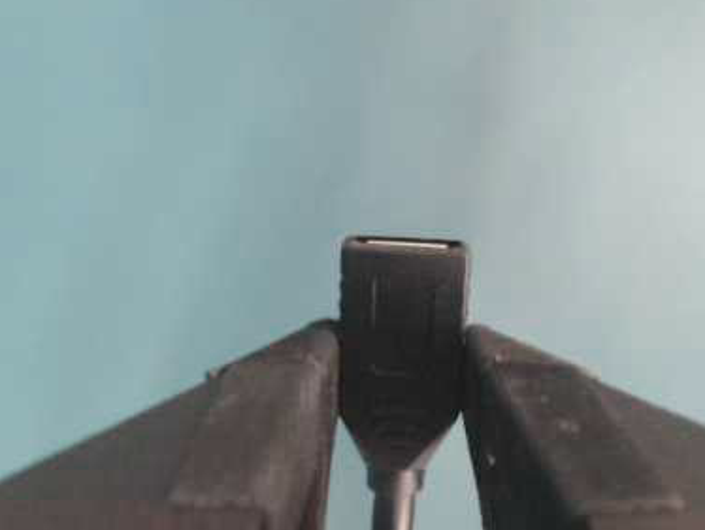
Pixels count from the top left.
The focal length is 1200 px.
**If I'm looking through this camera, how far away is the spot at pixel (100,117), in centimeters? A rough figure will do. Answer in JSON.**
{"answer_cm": 30}

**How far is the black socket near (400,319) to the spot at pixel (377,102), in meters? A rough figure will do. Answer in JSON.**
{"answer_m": 0.19}

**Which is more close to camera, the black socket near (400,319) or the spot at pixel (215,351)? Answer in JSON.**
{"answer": "black socket near (400,319)"}

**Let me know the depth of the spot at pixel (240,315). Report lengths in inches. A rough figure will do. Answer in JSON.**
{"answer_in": 12}

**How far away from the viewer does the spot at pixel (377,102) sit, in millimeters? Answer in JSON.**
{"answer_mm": 334}

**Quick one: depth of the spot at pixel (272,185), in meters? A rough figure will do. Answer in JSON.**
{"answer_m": 0.31}

